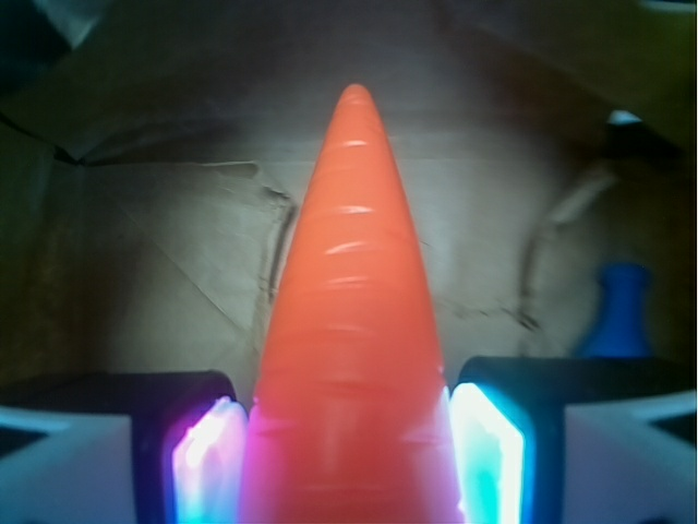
How far does the camera sit from pixel 479,305? Give it in mm. Reply in plain English.
=> Roughly 150 mm from the viewpoint.
How far from the camera would you say pixel 144,301 is? Give it in mm. Reply in plain English.
=> It's about 149 mm away.
which is deeper pixel 187,71 or pixel 464,292
Reply in plain English.
=> The more distant is pixel 464,292.
